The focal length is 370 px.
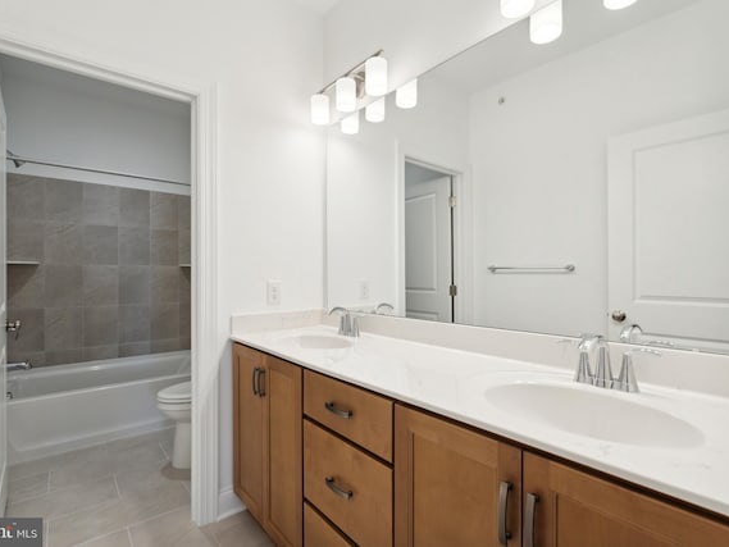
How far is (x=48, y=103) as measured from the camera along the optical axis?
2738 mm

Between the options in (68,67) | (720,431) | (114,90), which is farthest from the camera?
(114,90)

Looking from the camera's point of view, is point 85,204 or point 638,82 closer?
point 638,82

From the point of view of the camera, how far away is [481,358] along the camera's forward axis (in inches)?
52.4

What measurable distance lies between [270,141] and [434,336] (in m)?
1.29

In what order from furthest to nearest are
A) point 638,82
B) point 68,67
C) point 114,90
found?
point 114,90
point 68,67
point 638,82

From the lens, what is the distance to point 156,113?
3.20 metres

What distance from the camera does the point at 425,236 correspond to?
164 cm

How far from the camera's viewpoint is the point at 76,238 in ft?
9.63

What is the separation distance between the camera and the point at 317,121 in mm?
2004

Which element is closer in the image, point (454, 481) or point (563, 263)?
point (454, 481)

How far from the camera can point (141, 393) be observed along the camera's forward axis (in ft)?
8.76

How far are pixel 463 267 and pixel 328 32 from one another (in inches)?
63.5

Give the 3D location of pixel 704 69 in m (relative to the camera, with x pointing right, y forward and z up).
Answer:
(0.84, 0.91, 0.50)

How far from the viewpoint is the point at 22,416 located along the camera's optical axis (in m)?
2.24

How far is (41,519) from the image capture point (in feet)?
5.39

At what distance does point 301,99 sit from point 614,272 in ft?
5.77

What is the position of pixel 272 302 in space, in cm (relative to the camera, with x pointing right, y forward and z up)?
(-48, 193, -15)

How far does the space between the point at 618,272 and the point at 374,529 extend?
986 mm

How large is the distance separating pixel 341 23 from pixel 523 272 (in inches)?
66.5

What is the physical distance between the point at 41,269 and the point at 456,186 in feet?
10.2

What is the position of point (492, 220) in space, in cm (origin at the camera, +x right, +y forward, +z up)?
(48, 138, 20)
